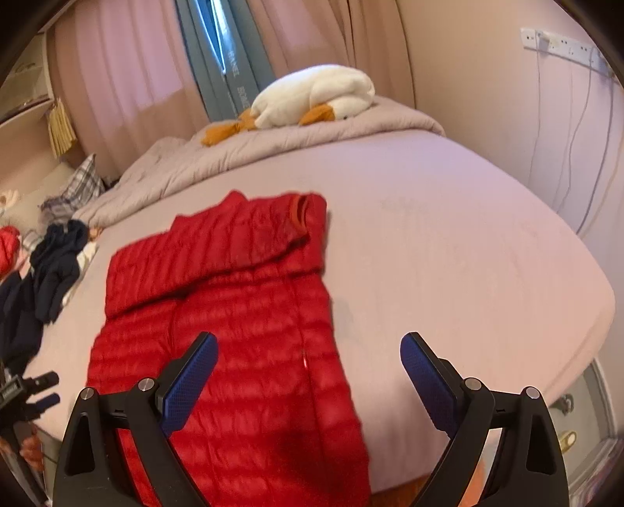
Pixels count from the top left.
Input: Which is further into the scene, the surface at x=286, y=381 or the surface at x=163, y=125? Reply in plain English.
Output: The surface at x=163, y=125 is further.
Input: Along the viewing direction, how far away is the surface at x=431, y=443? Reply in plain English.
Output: Maybe 0.145 m.
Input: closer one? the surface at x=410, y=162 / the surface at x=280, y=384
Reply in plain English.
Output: The nearer one is the surface at x=280, y=384.
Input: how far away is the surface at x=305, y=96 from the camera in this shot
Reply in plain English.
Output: It's 0.671 m away.
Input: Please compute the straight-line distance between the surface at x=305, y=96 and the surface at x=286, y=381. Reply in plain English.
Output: Approximately 0.836 m.
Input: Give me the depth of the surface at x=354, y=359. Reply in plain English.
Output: About 0.222 m from the camera.
